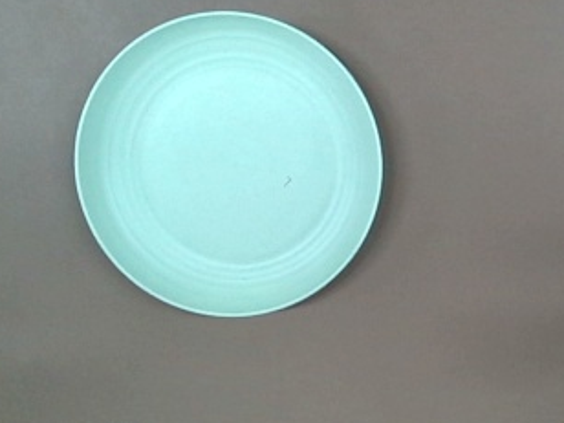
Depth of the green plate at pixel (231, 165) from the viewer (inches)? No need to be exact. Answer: 22 in
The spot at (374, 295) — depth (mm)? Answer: 559 mm
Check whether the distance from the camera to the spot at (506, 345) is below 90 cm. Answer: yep
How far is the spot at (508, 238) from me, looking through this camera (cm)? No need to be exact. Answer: 54 cm
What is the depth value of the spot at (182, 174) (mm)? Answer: 561 mm
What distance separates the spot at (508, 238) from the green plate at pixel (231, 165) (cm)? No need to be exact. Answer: 22 cm
